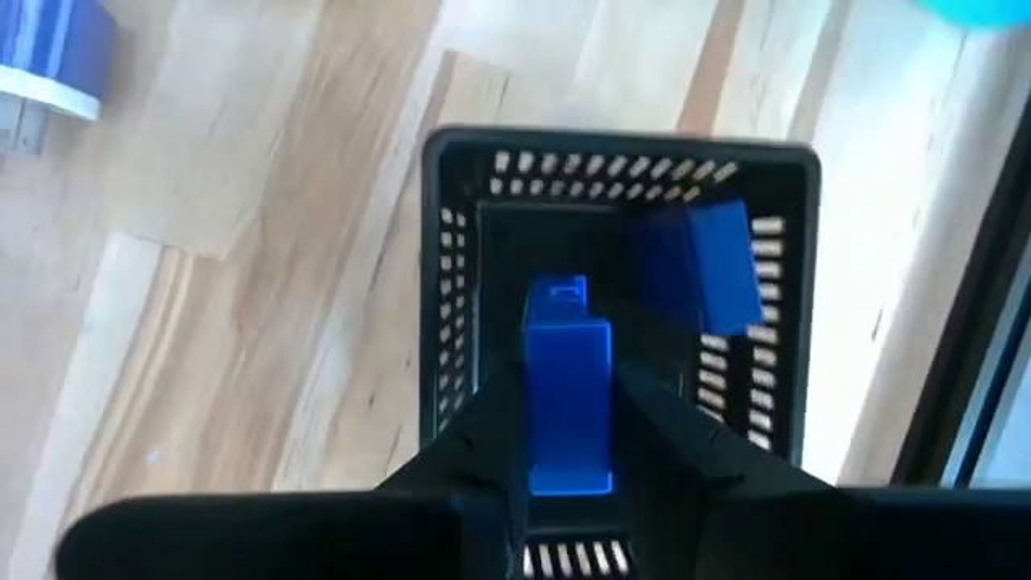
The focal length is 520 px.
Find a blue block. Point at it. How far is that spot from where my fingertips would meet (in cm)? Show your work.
Where the fingertips would meet: pixel (576, 379), depth ≈ 10.9 cm
Blue block: pixel (567, 339), depth ≈ 9.5 cm
Forward = object depth − fingertip depth = 9.5 − 10.9 = -1.4 cm
Right of the fingertips ≈ -0.3 cm
Down from the fingertips ≈ -1.0 cm
Straight-line distance = √(forward² + right² + down²) = √((-1.4)² + (-0.3)² + (-1.0)²) = 1.7 cm
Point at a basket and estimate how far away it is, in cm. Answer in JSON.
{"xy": [535, 194], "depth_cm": 18.2}
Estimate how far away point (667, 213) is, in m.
0.149
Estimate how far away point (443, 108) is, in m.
0.187
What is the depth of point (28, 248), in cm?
17.2
